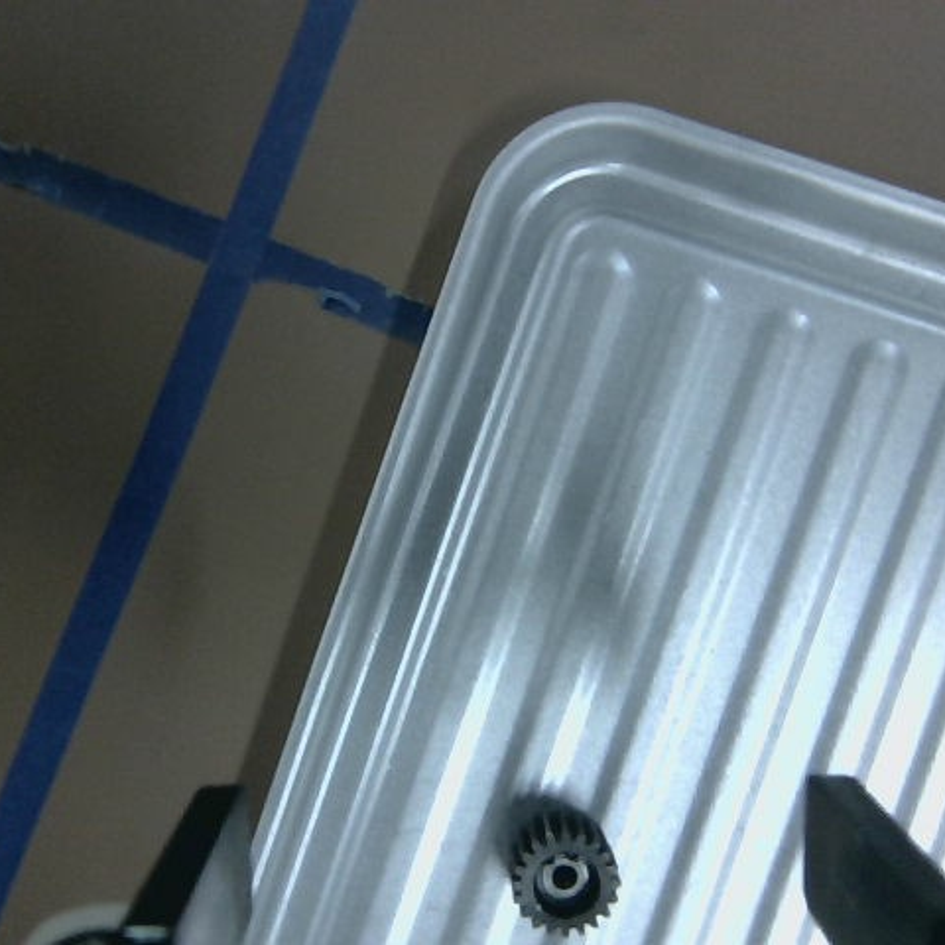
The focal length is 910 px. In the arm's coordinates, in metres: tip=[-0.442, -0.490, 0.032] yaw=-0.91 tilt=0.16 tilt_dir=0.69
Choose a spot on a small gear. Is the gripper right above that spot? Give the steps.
Small gear: pixel (564, 875)
Going straight down, the gripper lands at: (512, 758)
Gap right in the picture: about 0.009 m
Gap up in the picture: about -0.022 m
Picture right, in the arm's axes = (cos(yaw), sin(yaw)) = (cos(-0.91), sin(-0.91)) = (0.614, -0.790)
Picture up, in the arm's axes = (-sin(yaw), cos(yaw)) = (0.790, 0.614)
Move = gap right * picture right + gap up * picture up = 0.009 * (0.614, -0.790) + (-0.022) * (0.790, 0.614) = (-0.012, -0.021) m
Goal = tip + move = (-0.442, -0.490) + (-0.012, -0.021) = (-0.454, -0.511) m
Distance to move = sqrt((-0.012)^2 + (-0.021)^2) = 0.024 m
Lined up (within 0.02 m)? 0.024 >= 0.02, so no
